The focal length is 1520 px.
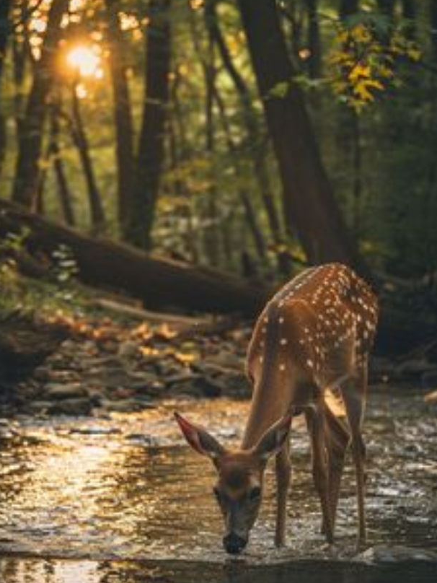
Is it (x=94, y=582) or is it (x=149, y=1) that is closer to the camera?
(x=94, y=582)

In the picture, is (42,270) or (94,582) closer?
(94,582)

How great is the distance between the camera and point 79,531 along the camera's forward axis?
9.22 meters

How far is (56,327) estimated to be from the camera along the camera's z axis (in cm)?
1512

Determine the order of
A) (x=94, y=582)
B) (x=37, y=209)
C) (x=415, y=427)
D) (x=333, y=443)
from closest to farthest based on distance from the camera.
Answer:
(x=94, y=582)
(x=333, y=443)
(x=415, y=427)
(x=37, y=209)

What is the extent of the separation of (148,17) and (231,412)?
17.5ft

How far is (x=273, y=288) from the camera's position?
20.1 meters

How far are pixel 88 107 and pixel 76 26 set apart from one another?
44.7 ft

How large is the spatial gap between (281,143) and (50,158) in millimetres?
12287

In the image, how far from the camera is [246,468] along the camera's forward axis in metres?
8.35

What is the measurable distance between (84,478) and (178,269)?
366 inches

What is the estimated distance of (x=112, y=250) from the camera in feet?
68.0

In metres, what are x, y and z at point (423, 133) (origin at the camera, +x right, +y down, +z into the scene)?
(2.94, -2.27, 21.80)

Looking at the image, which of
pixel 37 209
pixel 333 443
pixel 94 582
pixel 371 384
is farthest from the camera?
pixel 37 209

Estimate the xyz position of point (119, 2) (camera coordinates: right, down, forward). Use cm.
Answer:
(-124, -362, 1906)

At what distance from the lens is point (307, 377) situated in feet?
30.6

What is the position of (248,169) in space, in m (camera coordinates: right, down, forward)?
(0.60, -2.46, 30.64)

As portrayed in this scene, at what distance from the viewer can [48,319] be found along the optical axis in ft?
64.6

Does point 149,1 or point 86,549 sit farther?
point 149,1

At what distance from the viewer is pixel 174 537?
9069mm

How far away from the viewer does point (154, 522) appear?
9.58 meters

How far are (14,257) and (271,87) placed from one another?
16.4 ft

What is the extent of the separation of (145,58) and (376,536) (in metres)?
21.2
